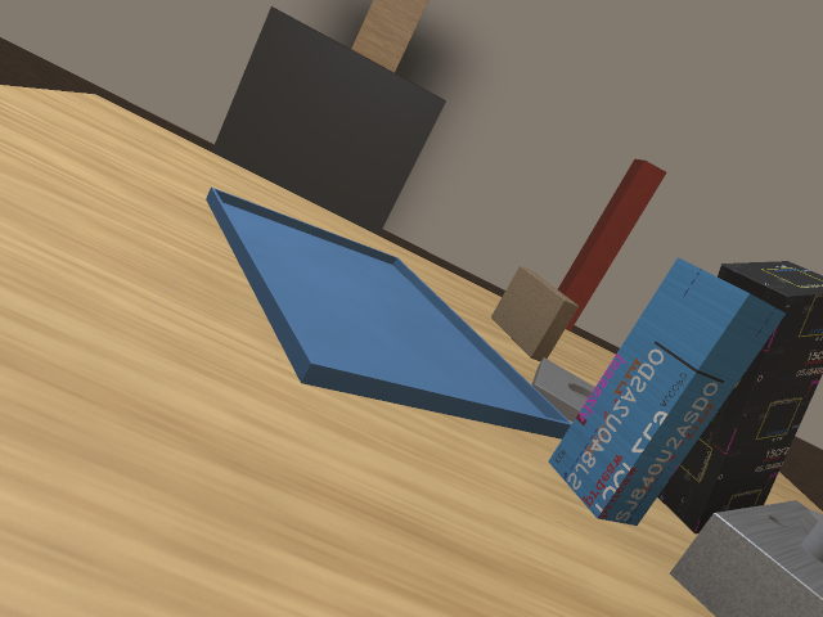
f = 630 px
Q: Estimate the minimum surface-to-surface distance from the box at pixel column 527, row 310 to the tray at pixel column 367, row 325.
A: 7.7 centimeters.
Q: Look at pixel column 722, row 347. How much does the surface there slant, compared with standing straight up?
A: 0°.
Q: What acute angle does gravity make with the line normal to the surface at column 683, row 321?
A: 90°.
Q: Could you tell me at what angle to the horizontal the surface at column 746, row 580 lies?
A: 90°.
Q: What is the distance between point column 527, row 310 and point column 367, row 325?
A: 21.0 centimeters.
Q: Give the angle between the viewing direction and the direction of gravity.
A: 76°.
